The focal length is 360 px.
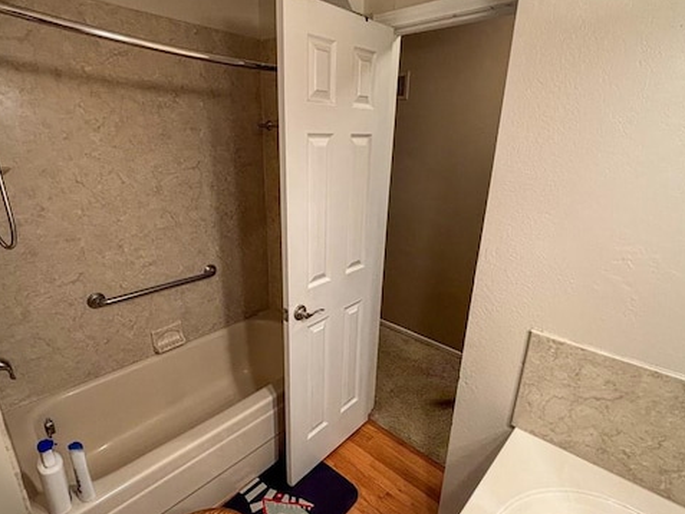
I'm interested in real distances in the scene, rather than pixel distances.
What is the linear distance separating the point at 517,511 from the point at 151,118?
1.98 m

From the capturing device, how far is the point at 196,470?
138 cm

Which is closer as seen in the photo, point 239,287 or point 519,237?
point 519,237

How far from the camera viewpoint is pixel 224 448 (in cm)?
147

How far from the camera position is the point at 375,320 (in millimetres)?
1875

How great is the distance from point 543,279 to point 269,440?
4.54 feet

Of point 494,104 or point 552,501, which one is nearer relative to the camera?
point 552,501

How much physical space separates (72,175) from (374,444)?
1.94 metres

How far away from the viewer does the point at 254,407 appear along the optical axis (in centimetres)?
156

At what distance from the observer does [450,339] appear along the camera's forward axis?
276 cm

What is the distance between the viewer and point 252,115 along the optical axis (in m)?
2.05

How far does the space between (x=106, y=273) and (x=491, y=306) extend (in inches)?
65.3

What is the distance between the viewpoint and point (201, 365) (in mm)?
2066

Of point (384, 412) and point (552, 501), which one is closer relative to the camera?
point (552, 501)

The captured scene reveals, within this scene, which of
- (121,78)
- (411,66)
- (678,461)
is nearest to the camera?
(678,461)

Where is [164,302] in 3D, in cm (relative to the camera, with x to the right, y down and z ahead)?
(-97, 25, 188)

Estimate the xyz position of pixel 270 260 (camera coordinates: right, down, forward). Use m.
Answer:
(-0.49, 0.02, 2.37)

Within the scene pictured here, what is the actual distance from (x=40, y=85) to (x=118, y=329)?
1.10m

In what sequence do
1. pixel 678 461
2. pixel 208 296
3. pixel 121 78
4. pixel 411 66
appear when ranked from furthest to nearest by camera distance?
pixel 411 66, pixel 208 296, pixel 121 78, pixel 678 461

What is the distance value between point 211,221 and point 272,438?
1.18 metres

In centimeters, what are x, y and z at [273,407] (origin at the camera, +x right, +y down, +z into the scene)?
(-33, 70, 163)

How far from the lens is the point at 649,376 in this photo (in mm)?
888

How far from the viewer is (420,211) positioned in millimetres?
2725
